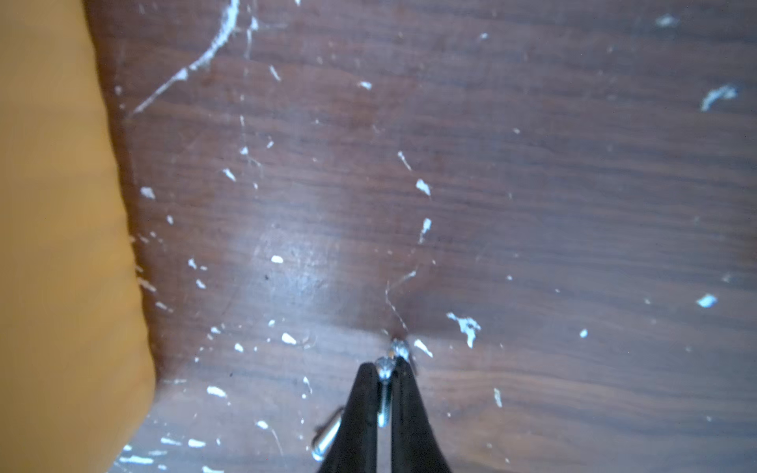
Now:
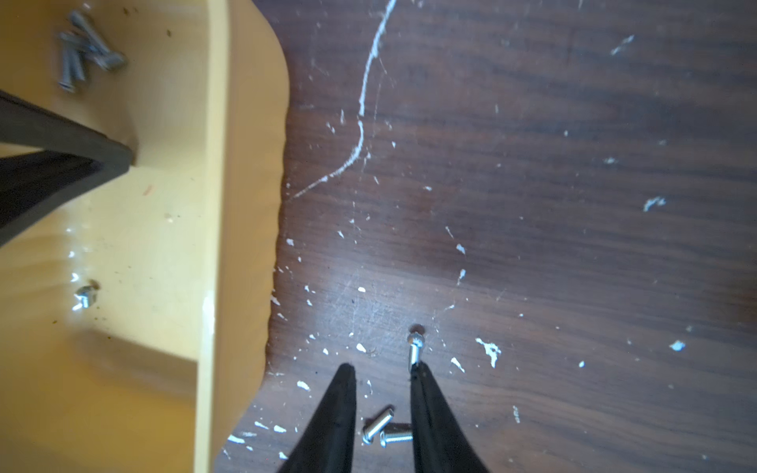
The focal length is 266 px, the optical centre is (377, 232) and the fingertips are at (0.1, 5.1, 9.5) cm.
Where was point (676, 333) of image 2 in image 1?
[708, 286]
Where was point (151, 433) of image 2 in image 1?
out of view
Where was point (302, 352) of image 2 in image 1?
[205, 351]
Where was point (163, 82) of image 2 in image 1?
out of view
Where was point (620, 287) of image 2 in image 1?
[648, 229]
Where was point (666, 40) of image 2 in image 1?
out of view
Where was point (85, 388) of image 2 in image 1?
out of view
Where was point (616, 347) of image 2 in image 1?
[630, 308]
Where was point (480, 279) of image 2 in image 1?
[453, 232]
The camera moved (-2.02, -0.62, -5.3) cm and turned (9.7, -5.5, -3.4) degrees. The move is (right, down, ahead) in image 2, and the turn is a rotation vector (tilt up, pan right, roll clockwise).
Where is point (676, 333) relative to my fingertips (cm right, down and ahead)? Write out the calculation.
In image 1: (708, 286)
Lens distortion: small
Corrected for the turn = (708, 286) rotated by (-9.7, 5.5, 3.4) degrees = (802, 372)
Disparity in x = 802 − 676 = 126 px
Pixels from centre = 802 − 377 = 425 px
Depth = (focal length × move right − pixels from centre × move ahead) ÷ disparity = (266 × (-2.02) − 425 × (-5.3)) ÷ 126 = (-537.32 − (-2252.5)) ÷ 126 = 1715.18 ÷ 126 = 13.6 cm
Right of the camera ≈ 15.3 cm
Down from the camera ≈ 4.9 cm
Offset = (right, down, depth) − fingertips = (15.3, 4.9, 13.6) − (0.1, 5.1, 9.5) = (15.2, -0.2, 4.1) cm
Is that point where the fingertips would close? no
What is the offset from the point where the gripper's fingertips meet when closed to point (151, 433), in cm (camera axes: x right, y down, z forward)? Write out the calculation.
In image 1: out of view, so can't triangulate
Depth by eye ≈ 15.8 cm
Right of the camera ≈ -13.5 cm
Down from the camera ≈ 11.2 cm
Offset = (right, down, depth) − fingertips = (-13.5, 11.2, 15.8) − (0.1, 5.1, 9.5) = (-13.6, 6.1, 6.3) cm
Is that point where the fingertips would close? no
